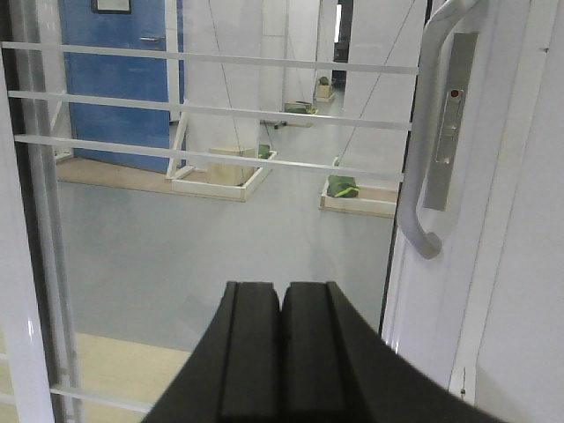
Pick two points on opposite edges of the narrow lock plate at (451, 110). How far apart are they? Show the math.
Physical span ≈ 21.3 cm
Edges: (433, 209), (466, 32)
Span in the image = √((466 − 433)² + (209 − 32)²) = 180 px
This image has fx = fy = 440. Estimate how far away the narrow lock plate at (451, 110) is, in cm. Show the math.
Distance from the camera = focal length × physical span / span in the image = 440 × 21.3 / 180 = 52.1 cm
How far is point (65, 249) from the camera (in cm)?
74.9
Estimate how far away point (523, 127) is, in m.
0.524
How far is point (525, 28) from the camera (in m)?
0.490
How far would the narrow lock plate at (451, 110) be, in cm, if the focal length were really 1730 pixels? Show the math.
Distance from the camera = focal length × physical span / span in the image = 1730 × 21.3 / 180 = 204.7 cm
